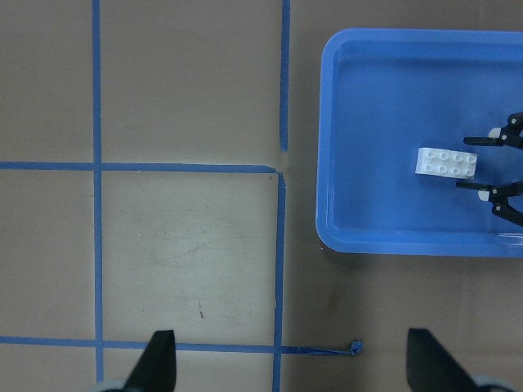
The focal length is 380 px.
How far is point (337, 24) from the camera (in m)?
0.471
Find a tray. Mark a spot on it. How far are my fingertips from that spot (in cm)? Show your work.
Where the fingertips would meet: at (293, 333), depth ~ 16.0 cm
Tray: at (384, 107), depth ~ 47.6 cm
Forward = object depth - fingertip depth = 47.6 - 16.0 = 31.6 cm
Right of the fingertips ~ 13.9 cm
Down from the fingertips ~ -17.1 cm
Distance = sqrt(forward**2 + right**2 + down**2) = sqrt(31.6**2 + 13.9**2 + (-17.1)**2) = 38.5 cm
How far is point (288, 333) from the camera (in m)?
0.503
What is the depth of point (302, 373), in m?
0.507
